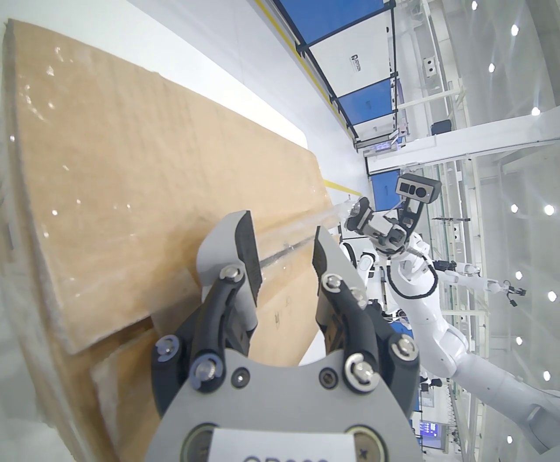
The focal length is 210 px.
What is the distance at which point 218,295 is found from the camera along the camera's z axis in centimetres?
7.7

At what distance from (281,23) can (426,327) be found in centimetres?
294.8

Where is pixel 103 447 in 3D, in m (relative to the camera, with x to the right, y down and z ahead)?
(-0.068, 0.081, 0.069)

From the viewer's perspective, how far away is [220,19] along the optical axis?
133.7 cm

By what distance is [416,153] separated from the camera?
5.863 meters

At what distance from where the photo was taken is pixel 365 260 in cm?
222.8

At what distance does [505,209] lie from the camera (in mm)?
5323

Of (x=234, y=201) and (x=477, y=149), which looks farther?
(x=477, y=149)

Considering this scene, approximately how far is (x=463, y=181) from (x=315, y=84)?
5682mm

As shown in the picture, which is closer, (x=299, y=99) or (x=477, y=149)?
(x=299, y=99)

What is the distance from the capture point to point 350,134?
198.21 inches

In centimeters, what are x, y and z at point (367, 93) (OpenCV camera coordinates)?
(142.4, -239.9, 355.9)

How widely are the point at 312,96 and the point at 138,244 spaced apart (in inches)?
130.54

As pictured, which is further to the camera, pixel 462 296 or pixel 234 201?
pixel 462 296

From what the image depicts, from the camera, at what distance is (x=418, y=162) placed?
585.6 cm

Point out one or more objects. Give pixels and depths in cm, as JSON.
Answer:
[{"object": "brown cardboard box", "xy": [132, 176], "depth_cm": 9.0}]

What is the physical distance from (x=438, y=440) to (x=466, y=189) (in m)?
7.039

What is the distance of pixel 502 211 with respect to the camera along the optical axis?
17.603ft
